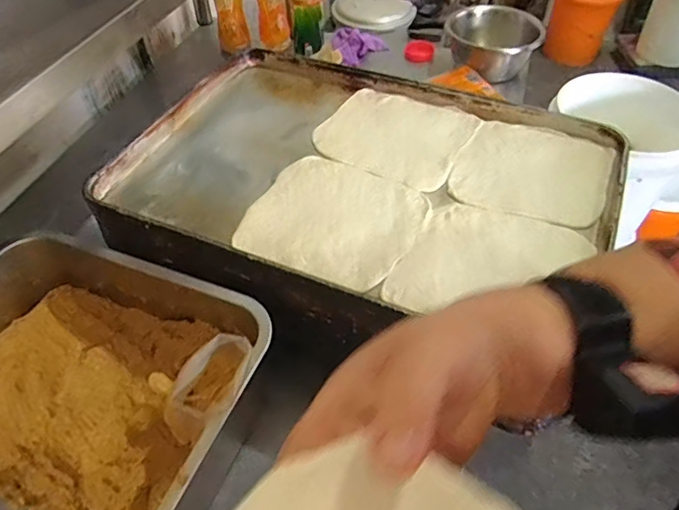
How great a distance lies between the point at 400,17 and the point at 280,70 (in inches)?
42.62

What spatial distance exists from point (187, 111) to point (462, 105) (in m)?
0.403

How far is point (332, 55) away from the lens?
104.6 cm

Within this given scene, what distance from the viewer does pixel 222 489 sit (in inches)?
22.70

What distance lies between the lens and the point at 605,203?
62.7cm

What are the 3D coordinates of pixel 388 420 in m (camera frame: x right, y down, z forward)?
(0.017, 0.059, 0.187)

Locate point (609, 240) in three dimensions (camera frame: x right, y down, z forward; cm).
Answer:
(30.1, -1.6, 58.5)

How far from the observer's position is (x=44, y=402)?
56.5 centimetres

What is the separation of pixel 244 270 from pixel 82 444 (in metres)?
0.245

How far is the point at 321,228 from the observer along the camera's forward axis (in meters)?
0.618

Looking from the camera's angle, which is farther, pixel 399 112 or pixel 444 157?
pixel 399 112

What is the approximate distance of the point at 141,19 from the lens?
0.730m

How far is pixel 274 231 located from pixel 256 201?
62 millimetres

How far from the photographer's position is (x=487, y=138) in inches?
28.50

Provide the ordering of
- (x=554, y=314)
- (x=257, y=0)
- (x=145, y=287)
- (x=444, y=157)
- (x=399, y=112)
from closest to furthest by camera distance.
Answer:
(x=554, y=314)
(x=145, y=287)
(x=444, y=157)
(x=399, y=112)
(x=257, y=0)

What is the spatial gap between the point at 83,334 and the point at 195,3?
950mm

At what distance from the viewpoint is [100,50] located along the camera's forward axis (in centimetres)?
69.3

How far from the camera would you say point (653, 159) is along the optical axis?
108.8 centimetres

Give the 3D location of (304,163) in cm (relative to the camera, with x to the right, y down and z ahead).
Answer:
(-4.6, -12.0, 69.3)

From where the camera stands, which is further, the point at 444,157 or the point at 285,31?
the point at 285,31

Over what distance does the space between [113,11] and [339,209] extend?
1.342 ft

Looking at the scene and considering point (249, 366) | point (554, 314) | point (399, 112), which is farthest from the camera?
point (399, 112)
